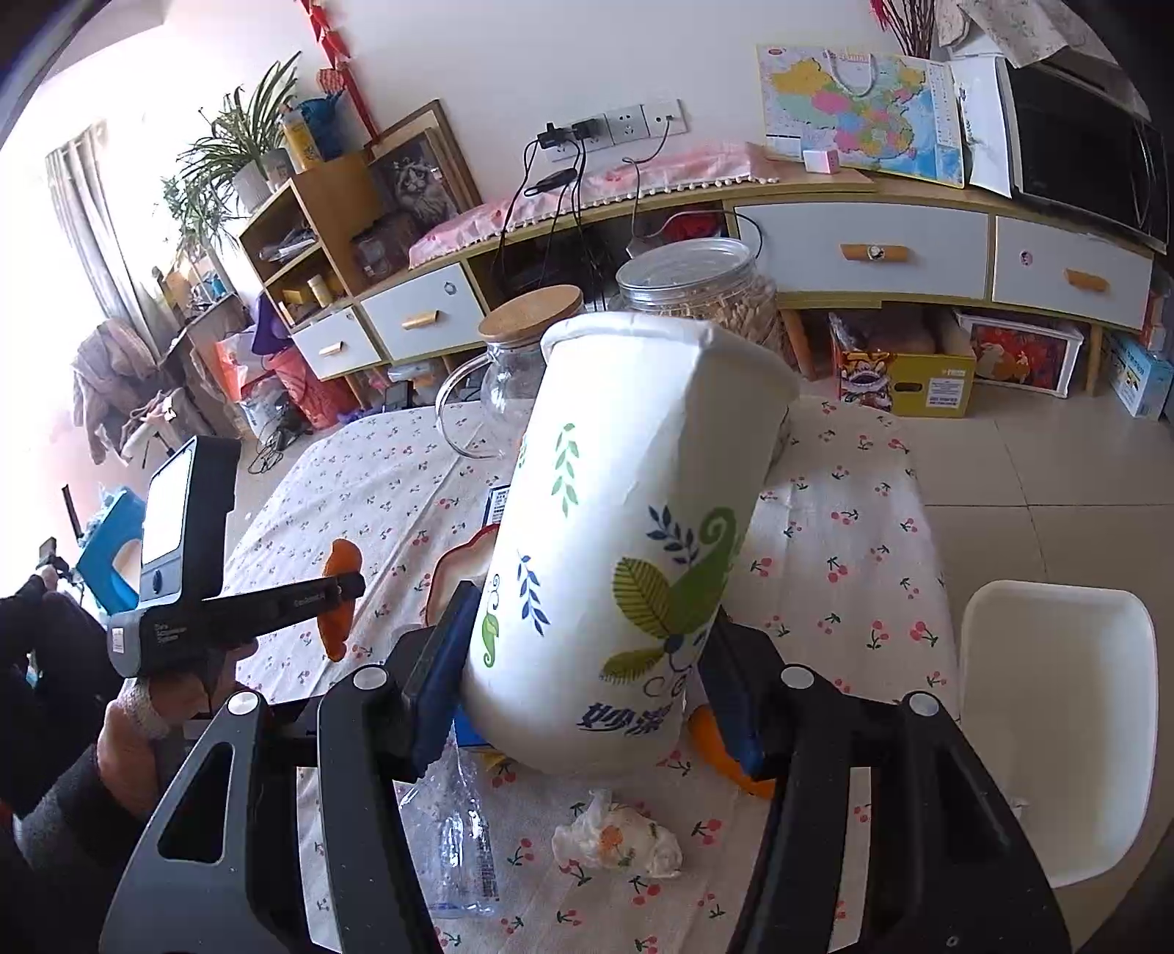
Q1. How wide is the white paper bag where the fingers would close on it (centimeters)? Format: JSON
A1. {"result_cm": 4.5}

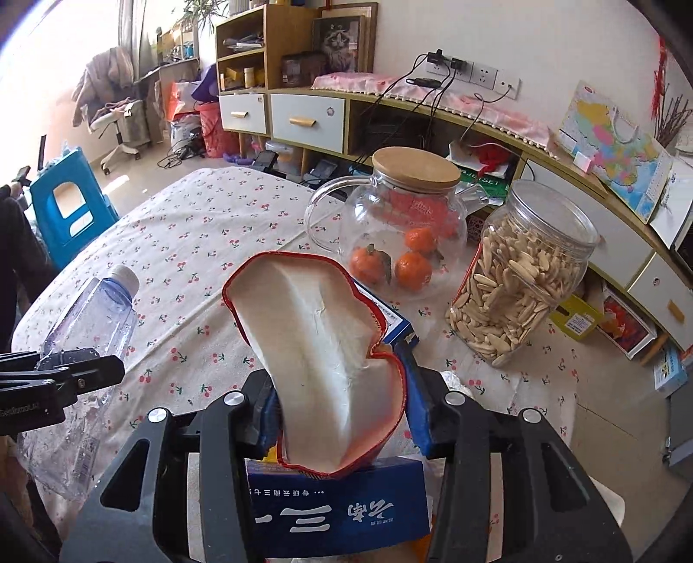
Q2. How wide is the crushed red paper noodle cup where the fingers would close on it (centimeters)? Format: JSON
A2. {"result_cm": 4.7}

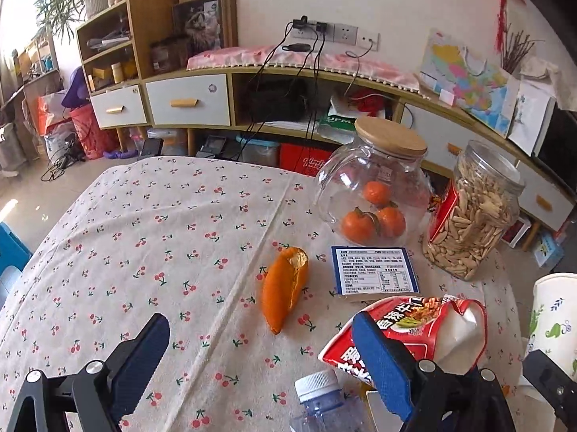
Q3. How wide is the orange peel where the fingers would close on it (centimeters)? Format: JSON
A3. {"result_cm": 3.7}

